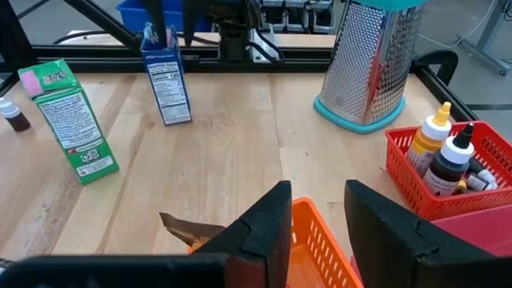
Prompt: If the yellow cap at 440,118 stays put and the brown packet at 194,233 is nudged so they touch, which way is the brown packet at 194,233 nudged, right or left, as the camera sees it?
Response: right

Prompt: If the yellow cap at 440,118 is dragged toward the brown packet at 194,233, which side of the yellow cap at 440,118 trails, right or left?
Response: right

